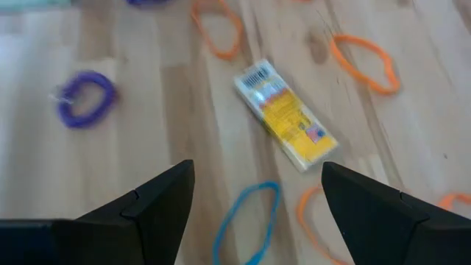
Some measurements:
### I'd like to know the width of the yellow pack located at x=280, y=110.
That'd be about 3.7cm.

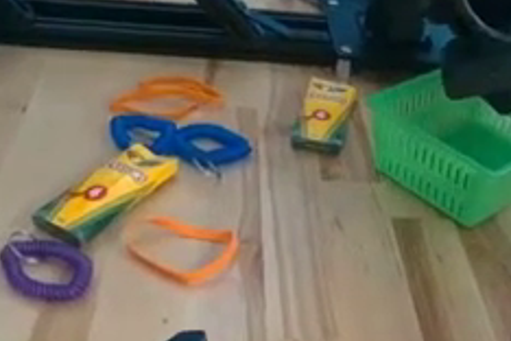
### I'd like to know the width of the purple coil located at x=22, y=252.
That'd be about 4.9cm.

